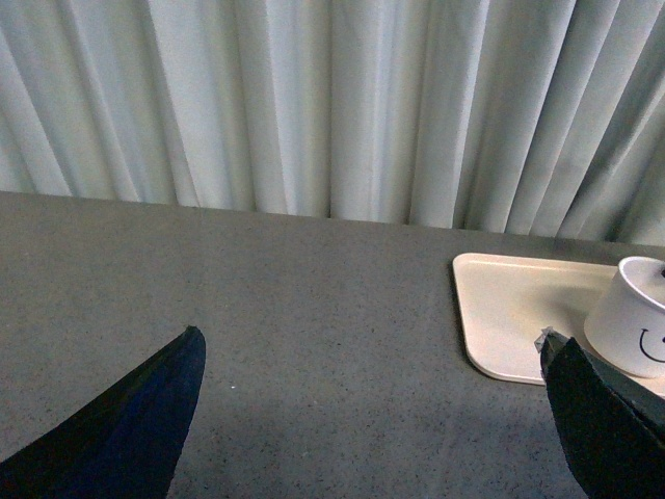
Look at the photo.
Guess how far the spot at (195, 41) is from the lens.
57.9 centimeters
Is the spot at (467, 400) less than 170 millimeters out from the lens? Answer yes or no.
no
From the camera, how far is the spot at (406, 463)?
32.4 centimeters
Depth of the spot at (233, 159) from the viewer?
69.9 centimeters
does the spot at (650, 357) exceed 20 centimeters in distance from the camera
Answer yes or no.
yes
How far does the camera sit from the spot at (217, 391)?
38.2 centimeters
